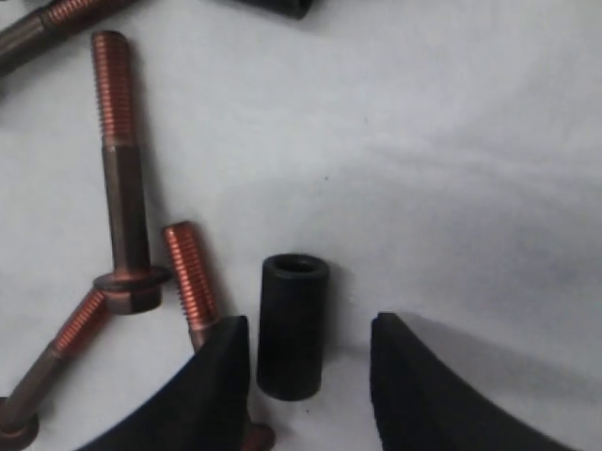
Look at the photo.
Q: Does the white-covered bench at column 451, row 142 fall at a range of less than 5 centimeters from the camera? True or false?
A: false
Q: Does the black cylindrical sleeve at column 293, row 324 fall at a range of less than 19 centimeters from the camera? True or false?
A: true
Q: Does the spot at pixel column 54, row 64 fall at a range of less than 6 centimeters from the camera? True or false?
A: false
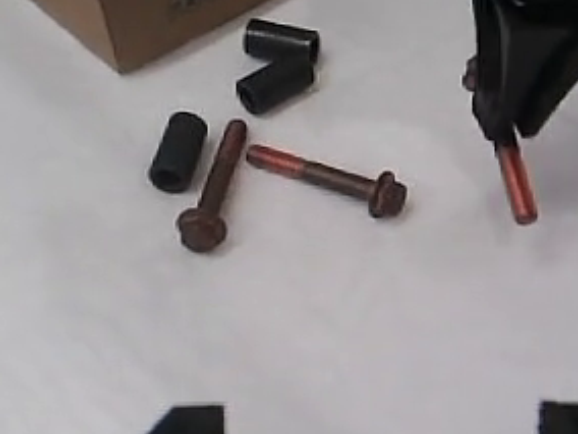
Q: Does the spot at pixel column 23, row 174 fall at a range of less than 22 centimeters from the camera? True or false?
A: false
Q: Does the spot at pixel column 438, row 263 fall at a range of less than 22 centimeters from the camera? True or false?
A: false
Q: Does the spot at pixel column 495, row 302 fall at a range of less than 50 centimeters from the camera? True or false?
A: true
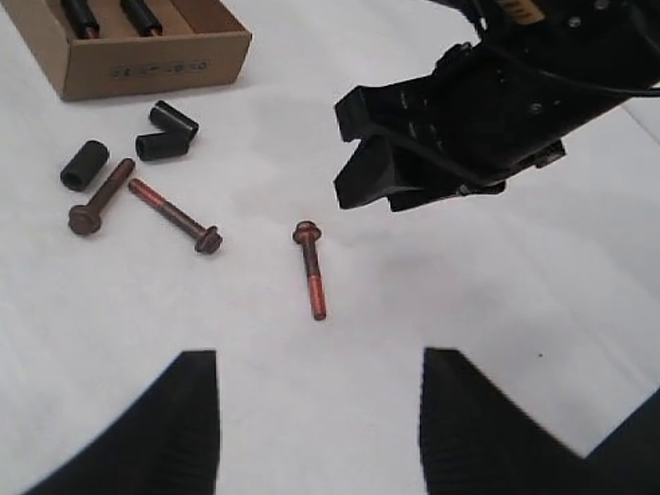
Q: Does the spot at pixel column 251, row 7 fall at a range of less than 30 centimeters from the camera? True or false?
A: false
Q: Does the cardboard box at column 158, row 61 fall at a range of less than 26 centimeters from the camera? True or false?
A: false
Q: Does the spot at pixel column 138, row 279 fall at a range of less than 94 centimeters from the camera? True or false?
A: true
